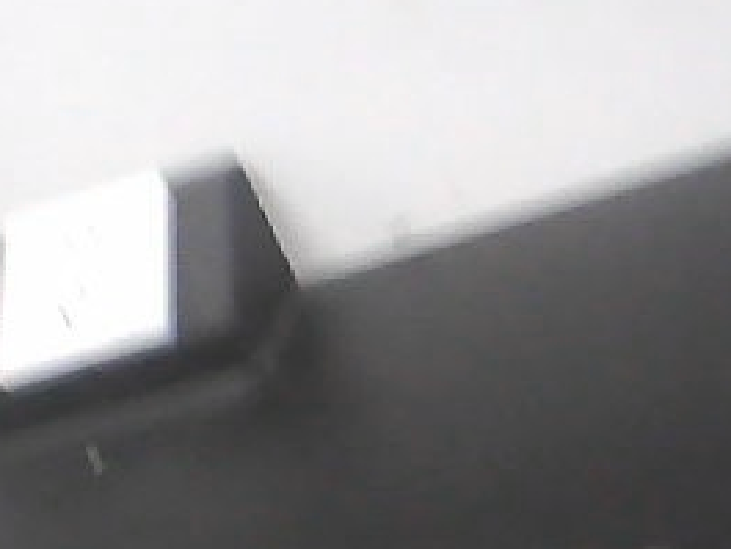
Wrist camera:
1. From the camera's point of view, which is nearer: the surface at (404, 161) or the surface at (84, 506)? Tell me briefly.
I'd say the surface at (84, 506).
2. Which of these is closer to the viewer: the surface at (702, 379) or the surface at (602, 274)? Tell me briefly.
I'd say the surface at (702, 379).
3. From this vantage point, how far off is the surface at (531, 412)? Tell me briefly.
That's 46.0 centimeters.
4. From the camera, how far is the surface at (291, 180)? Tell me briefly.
I'd say 64.4 centimeters.
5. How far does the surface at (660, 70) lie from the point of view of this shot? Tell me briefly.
I'd estimate 59.1 centimeters.
